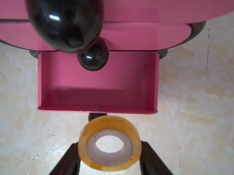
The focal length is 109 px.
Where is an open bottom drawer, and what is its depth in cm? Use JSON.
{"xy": [96, 81], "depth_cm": 18.5}
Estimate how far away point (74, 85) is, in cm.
18.5
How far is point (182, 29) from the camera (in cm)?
8.1
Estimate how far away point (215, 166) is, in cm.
19.6
